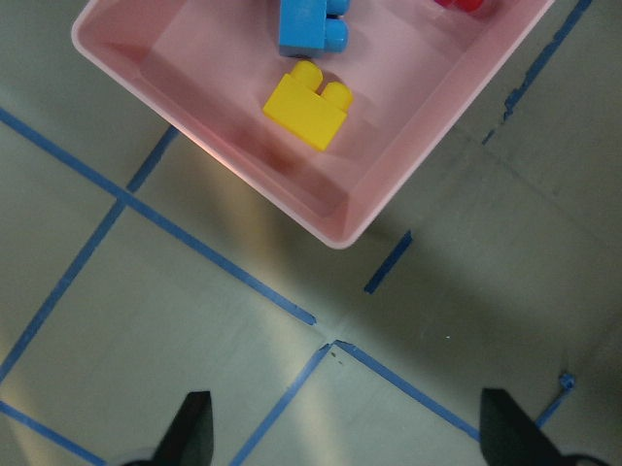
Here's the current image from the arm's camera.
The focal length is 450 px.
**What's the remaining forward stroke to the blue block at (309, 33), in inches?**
9.1 in

